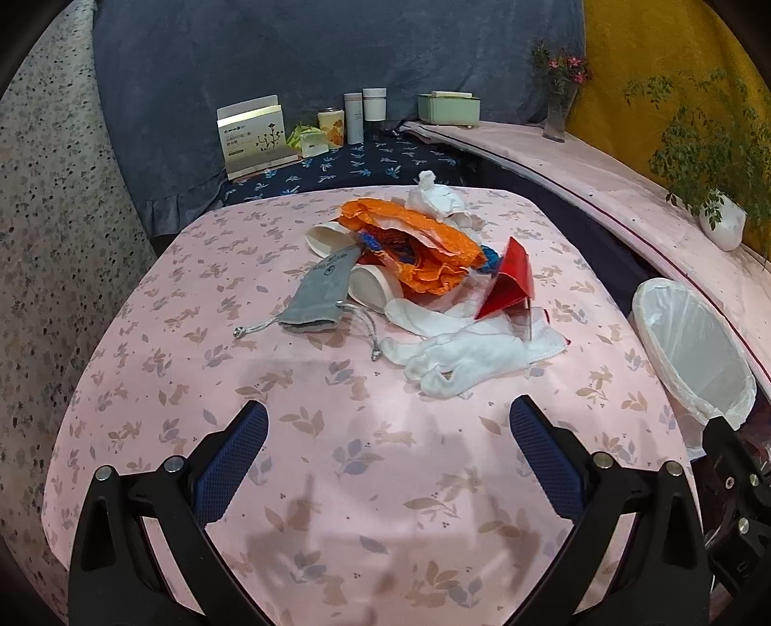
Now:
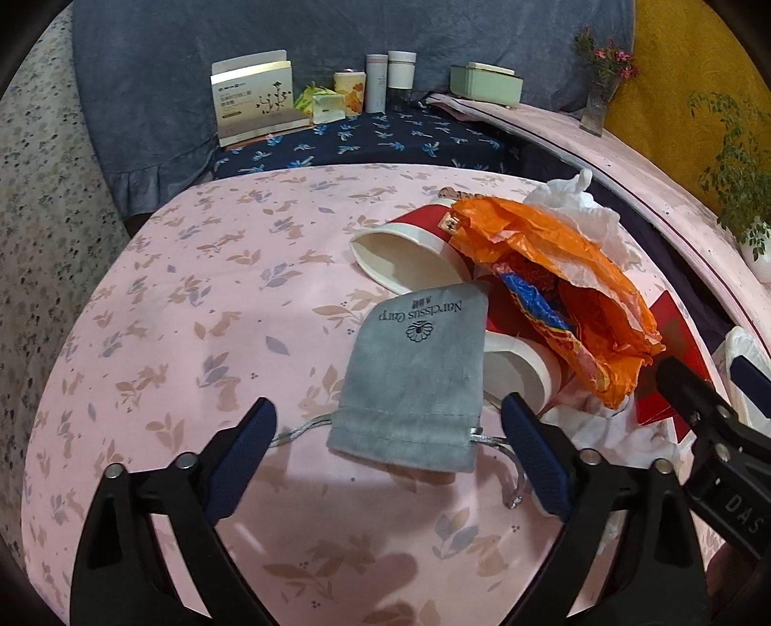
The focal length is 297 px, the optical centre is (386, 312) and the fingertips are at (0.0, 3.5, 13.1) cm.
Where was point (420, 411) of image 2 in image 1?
[319, 299]
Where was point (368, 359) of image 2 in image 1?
[305, 287]
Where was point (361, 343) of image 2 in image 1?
[303, 282]
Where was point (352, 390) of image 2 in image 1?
[294, 300]
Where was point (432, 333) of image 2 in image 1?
[334, 269]
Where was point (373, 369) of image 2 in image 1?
[306, 290]
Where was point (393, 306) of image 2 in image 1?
[321, 262]
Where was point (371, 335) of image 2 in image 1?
[308, 277]
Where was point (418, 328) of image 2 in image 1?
[329, 269]
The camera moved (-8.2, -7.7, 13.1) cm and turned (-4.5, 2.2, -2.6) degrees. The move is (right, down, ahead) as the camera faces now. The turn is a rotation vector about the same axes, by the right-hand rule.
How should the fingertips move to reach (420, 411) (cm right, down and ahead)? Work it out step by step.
Same point in image 1: (319, 299)
Lens distortion: small
Without the rotation = (319, 299) rotated by (4.5, -2.2, 2.6) degrees = (308, 272)
Disparity in y = 272 - 411 = -139 px
Pixels from centre = 272 - 312 = -40 px
Depth = (focal length * move down - pixels from centre * move ahead) / disparity = (297 * (-7.7) - (-40) * 13.1) / (-139) = (-2286.9 - (-524)) / (-139) = -1762.9 / (-139) = 12.7 cm
Right of the camera ~ 1.5 cm
Down from the camera ~ 4.4 cm
From the fingertips = (right, down, depth) - fingertips = (1.5, 4.4, 12.7) - (0.0, 3.5, 13.1) = (1.5, 0.9, -0.4) cm
Between the fingers? yes
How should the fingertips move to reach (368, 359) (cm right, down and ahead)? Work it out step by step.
Same point in image 1: (305, 287)
Lens distortion: small
Without the rotation = (305, 287) rotated by (4.5, -2.2, 2.6) degrees = (293, 259)
Disparity in y = 259 - 359 = -100 px
Pixels from centre = 259 - 312 = -53 px
Depth = (focal length * move down - pixels from centre * move ahead) / disparity = (297 * (-7.7) - (-53) * 13.1) / (-100) = (-2286.9 - (-694.3)) / (-100) = -1592.6 / (-100) = 15.9 cm
Right of the camera = (x - centre x) * depth / focal length = (368 - 386) * 15.9 / 297 = -1.0 cm
Down from the camera = (y - centre y) * depth / focal length = (359 - 312) * 15.9 / 297 = 2.5 cm
From the fingertips = (right, down, depth) - fingertips = (-1.0, 2.5, 15.9) - (0.0, 3.5, 13.1) = (-1.0, -1.0, 2.8) cm
Between the fingers? no
